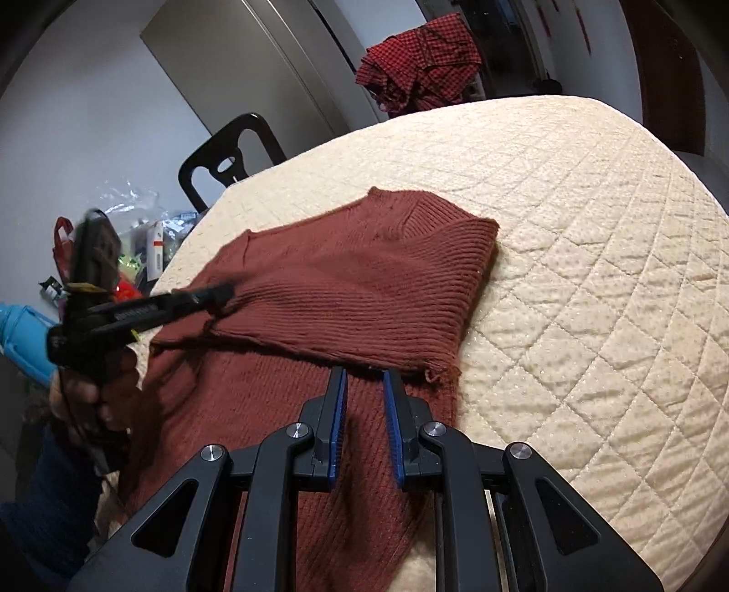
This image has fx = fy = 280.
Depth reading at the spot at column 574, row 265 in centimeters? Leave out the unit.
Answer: 12.9
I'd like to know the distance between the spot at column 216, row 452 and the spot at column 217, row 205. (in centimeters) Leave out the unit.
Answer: 71.6
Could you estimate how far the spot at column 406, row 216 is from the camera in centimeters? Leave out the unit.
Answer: 20.3
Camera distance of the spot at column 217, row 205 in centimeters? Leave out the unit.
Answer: 62.2
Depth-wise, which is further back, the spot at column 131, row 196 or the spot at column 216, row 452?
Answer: spot at column 131, row 196
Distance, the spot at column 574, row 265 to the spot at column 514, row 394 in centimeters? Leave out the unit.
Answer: 8.7
